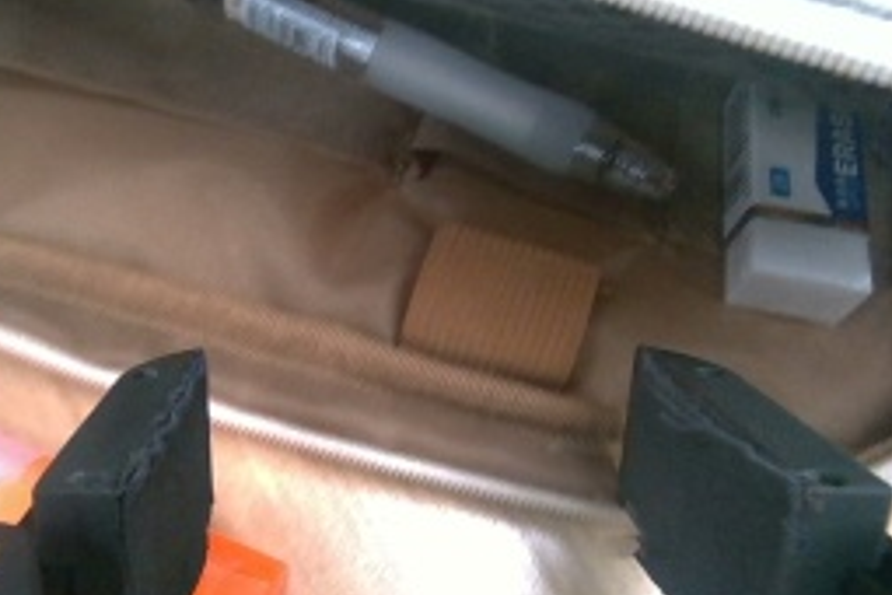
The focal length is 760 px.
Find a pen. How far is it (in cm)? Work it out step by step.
Position in the image: (536, 124)
Opposite edges: (371, 85), (399, 25)
Size in pixels = √((399 − 371)² + (85 − 25)²) = 66 px
Actual size ≈ 1.1 cm
Distance = focal length × actual size / size in pixels = 760 × 1.1 / 66 = 12.7 cm
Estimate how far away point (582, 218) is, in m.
0.127
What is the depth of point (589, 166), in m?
0.129
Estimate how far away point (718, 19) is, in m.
0.065
